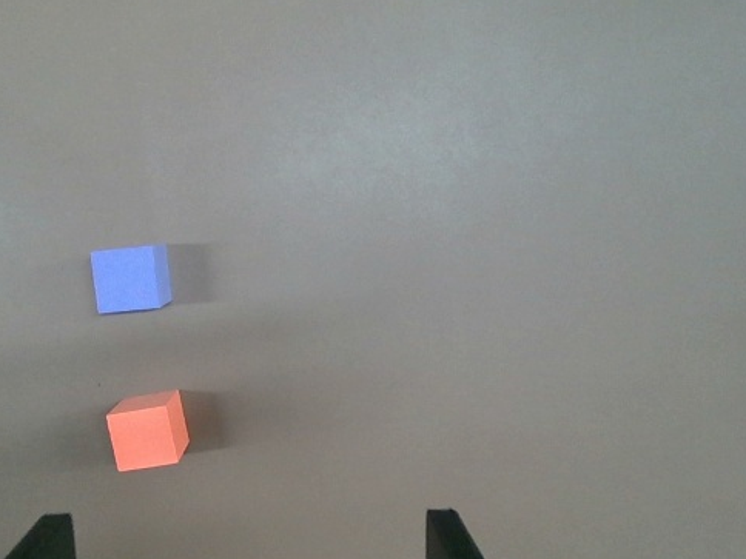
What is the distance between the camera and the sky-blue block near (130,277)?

57.2 cm

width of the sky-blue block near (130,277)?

7.0 cm

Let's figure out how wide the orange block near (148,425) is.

7.6 cm

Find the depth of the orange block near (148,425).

59.3 cm

